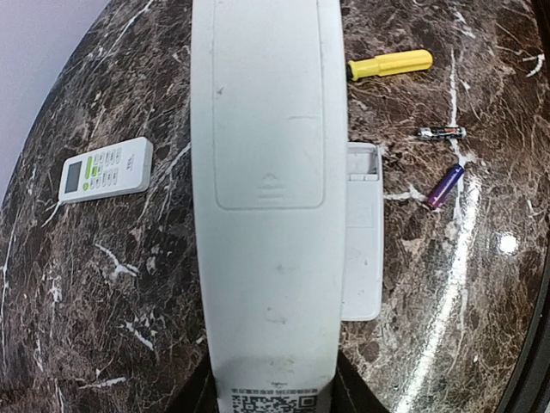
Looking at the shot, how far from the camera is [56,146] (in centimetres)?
34.4

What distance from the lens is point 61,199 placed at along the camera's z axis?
29.2 cm

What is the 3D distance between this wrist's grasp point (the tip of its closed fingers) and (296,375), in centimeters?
2.4

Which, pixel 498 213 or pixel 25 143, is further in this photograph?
pixel 25 143

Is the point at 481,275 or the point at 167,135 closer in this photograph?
the point at 481,275

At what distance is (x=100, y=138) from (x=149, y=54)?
0.13m

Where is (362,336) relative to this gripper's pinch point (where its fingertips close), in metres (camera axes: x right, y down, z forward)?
(0.067, 0.041, 0.103)

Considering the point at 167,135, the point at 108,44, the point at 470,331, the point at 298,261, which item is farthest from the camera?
the point at 108,44

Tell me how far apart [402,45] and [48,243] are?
46.8 centimetres

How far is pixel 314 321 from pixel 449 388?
0.20 m

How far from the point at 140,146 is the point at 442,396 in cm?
34.8

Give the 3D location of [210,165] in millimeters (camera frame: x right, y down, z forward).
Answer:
(-12, -9, 62)

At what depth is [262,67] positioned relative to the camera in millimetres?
58

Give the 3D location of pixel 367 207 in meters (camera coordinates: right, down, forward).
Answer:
(0.070, 0.000, 0.200)

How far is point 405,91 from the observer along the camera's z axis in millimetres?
230

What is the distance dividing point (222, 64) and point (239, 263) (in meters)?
0.04

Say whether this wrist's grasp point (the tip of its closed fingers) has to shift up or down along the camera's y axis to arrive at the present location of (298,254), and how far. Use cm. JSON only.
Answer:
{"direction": "up", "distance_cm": 4.4}

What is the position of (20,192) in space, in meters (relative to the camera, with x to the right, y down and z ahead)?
(-0.392, -0.024, 0.352)

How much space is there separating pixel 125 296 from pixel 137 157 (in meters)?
0.14

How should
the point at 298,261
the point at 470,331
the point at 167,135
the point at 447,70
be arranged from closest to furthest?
the point at 298,261
the point at 470,331
the point at 447,70
the point at 167,135

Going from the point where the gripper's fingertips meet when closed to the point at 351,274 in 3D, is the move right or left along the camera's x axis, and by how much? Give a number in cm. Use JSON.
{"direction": "right", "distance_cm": 5.5}

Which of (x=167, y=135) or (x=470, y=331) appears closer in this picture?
(x=470, y=331)

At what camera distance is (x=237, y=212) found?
0.06m

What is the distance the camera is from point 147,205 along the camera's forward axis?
0.27 meters

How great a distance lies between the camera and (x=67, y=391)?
0.822ft

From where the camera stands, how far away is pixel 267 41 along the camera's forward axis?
0.187 ft

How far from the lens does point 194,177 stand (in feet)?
0.20
